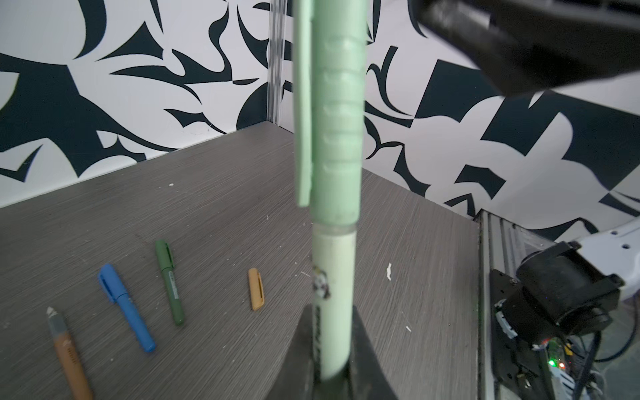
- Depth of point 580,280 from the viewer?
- 26.5 cm.
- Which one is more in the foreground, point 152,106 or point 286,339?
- Point 286,339.
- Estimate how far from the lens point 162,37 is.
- 46.9 cm.
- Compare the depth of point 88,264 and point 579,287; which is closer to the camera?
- Point 579,287.
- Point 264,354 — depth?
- 27.1 cm.
